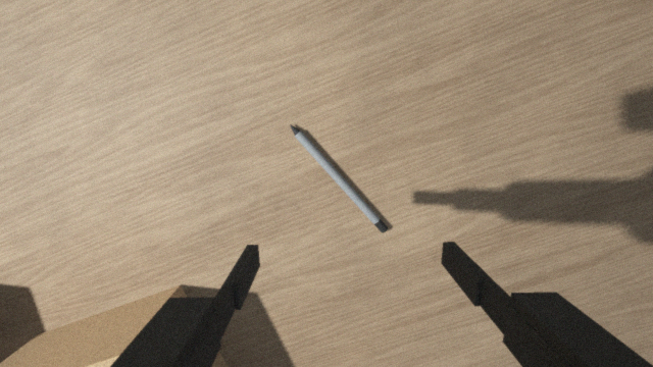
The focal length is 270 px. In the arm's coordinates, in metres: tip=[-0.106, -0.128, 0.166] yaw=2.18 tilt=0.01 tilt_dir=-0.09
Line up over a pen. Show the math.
Pen: pixel (339, 178)
Spot straight below the gripper: (339, 191)
Offset right in the image ≈ -0.001 m
Offset up in the image ≈ 0.011 m
Image right, in the arm's axes = (cos(yaw), sin(yaw)) = (cos(2.18), sin(2.18)) = (-0.572, 0.820)
Image up, in the arm's axes = (-sin(yaw), cos(yaw)) = (-0.820, -0.572)
Move = offset right × image right + offset up × image up = -0.001 × (-0.572, 0.820) + 0.011 × (-0.820, -0.572) = (-0.008, -0.007) m
New position = tip + move = (-0.106, -0.128) + (-0.008, -0.007) = (-0.114, -0.135) m
Distance to move = √((-0.008)² + (-0.007)²) = 0.011 m
Lined up before moving (within 0.02 m)? 0.011 < 0.02, so yes
